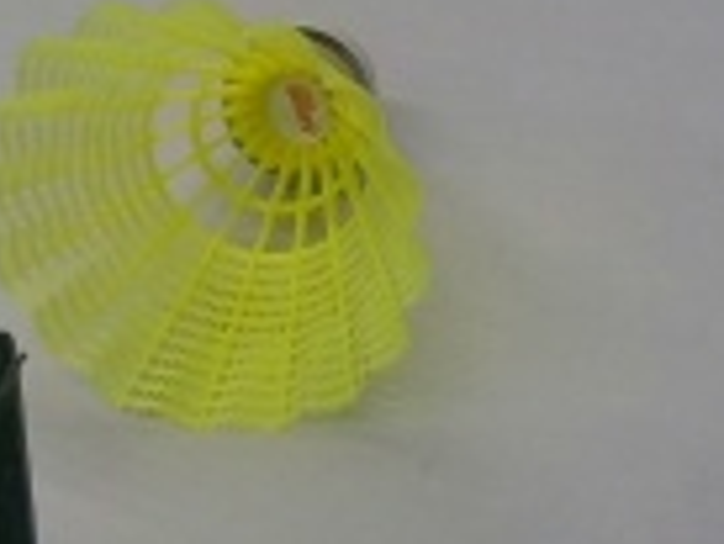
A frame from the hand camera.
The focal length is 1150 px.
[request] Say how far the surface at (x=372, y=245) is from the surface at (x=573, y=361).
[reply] 0.036 metres
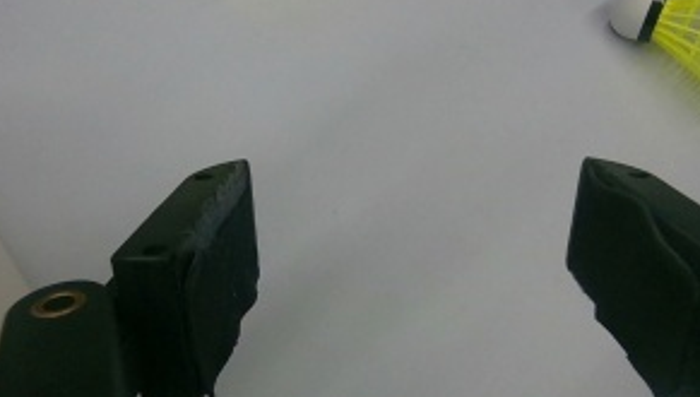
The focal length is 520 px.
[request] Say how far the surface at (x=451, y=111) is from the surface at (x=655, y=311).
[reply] 0.183 metres
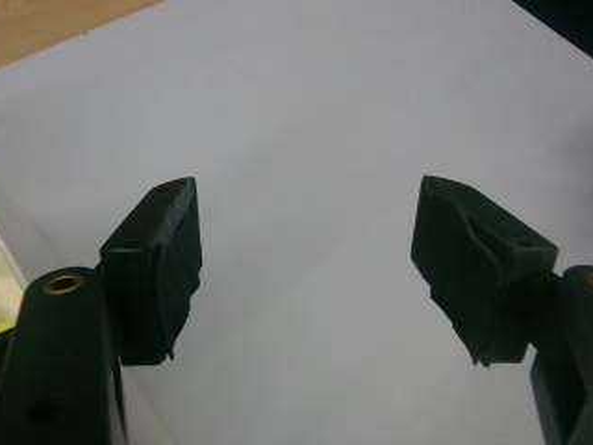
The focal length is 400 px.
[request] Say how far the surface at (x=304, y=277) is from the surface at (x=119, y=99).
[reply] 0.198 metres
